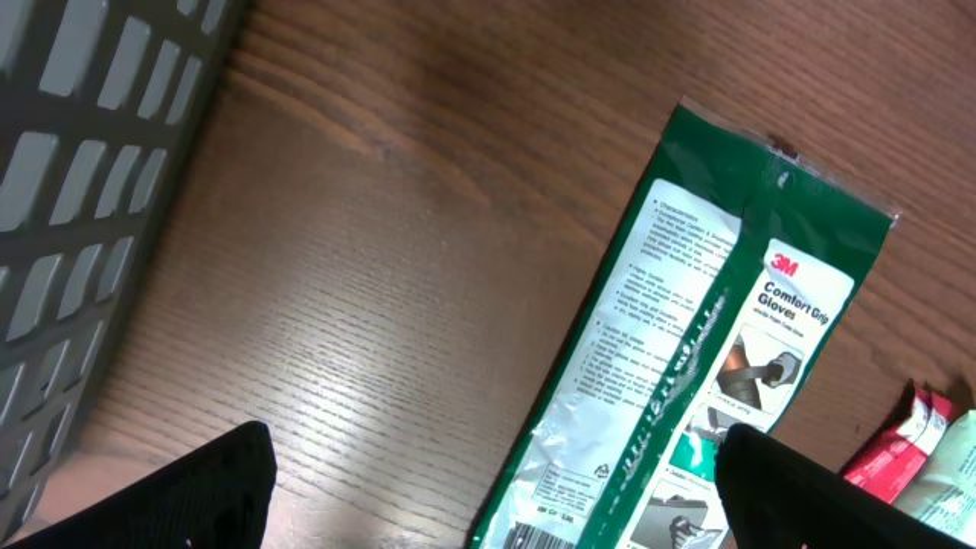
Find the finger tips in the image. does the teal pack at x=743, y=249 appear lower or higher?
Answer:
Higher.
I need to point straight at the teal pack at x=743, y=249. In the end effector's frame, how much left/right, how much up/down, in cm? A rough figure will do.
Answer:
13 cm right, 3 cm down.
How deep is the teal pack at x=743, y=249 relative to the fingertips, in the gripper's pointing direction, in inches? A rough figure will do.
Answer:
Around 6 in.
